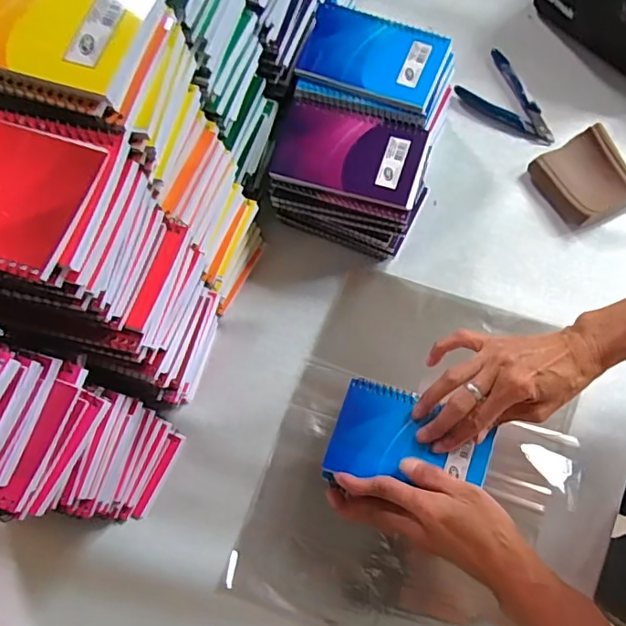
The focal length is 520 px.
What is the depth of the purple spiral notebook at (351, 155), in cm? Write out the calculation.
Edges: (276, 137), (424, 172)
Physical span ≈ 13.8 cm
Span in the image = √((424 − 276)² + (172 − 137)²) = 152 px
Distance = focal length × physical span ÷ span in the image = 520 × 13.8 ÷ 152 = 47.2 cm
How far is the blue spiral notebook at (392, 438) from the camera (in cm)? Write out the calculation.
Edges: (331, 434), (495, 434)
Physical span ≈ 13.8 cm
Span in the image = 495 − 331 = 164 px
Distance = focal length × physical span ÷ span in the image = 520 × 13.8 ÷ 164 = 43.8 cm
